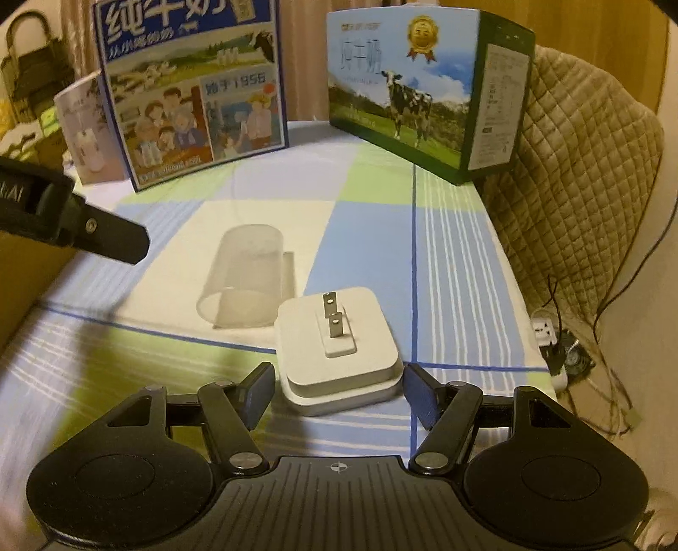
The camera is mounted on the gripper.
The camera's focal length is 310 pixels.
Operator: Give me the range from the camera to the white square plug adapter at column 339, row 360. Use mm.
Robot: 128 mm
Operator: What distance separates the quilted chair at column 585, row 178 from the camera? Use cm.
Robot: 41.8 cm
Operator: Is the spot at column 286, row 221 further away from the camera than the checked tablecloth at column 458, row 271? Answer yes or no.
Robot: yes
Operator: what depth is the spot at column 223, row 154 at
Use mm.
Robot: 375 mm
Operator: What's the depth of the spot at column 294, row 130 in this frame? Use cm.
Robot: 46.8 cm
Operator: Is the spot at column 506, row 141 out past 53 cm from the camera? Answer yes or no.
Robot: no
